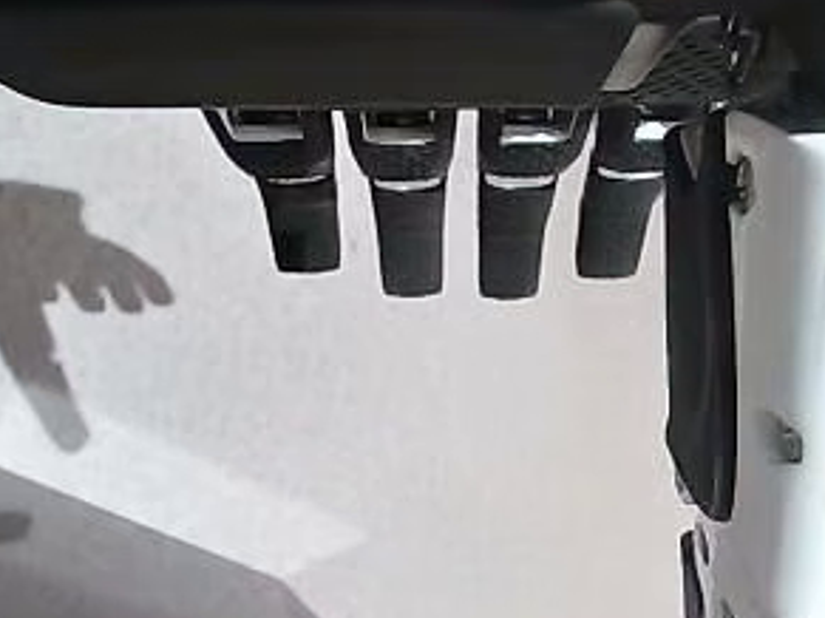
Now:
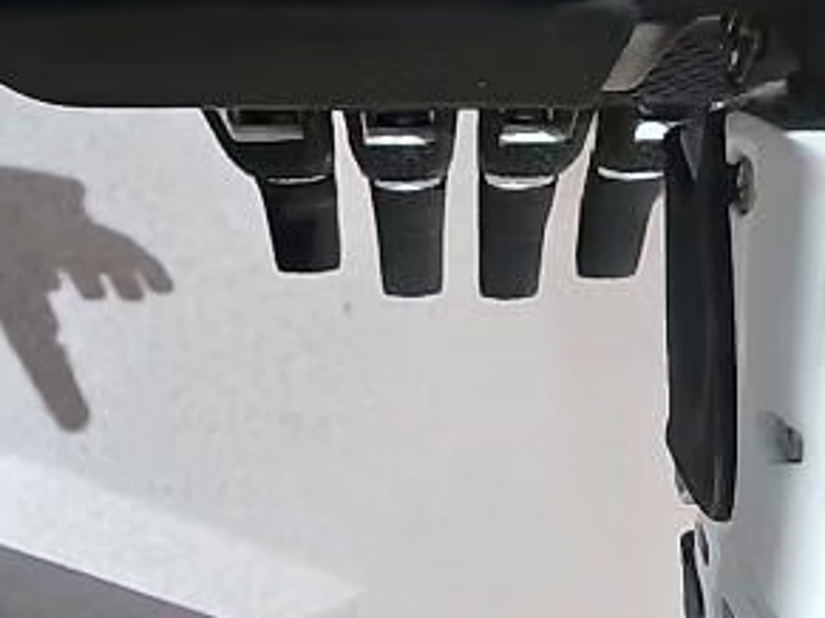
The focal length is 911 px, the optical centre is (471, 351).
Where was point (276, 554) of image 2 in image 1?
[277, 492]
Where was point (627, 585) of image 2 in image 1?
[632, 544]
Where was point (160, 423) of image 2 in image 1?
[160, 350]
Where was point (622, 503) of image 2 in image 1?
[628, 460]
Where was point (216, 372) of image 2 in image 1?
[219, 301]
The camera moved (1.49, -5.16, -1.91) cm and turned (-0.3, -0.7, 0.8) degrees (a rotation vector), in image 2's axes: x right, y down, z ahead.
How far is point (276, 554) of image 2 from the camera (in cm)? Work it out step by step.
In image 1: (277, 492)
Lens distortion: small
Without the rotation = (277, 492) rotated by (0.3, 0.7, -0.8) degrees = (291, 489)
Disparity in y = 489 - 554 = -65 px
Pixels from centre = 489 - 351 = 138 px
Depth = (focal length * move down - pixels from centre * move ahead) / disparity = (911 * (-5.16) - 138 * (-1.91)) / (-65) = (-4700.76 - (-263.58)) / (-65) = -4437.18 / (-65) = 68.3 cm
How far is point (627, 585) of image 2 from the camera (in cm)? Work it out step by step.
In image 1: (632, 544)
Lens distortion: small
Without the rotation = (632, 544) rotated by (0.3, 0.7, -0.8) degrees = (646, 537)
Disparity in y = 537 - 585 = -48 px
Pixels from centre = 537 - 351 = 186 px
Depth = (focal length * move down - pixels from centre * move ahead) / disparity = (911 * (-5.16) - 186 * (-1.91)) / (-48) = (-4700.76 - (-355.26)) / (-48) = -4345.5 / (-48) = 90.5 cm
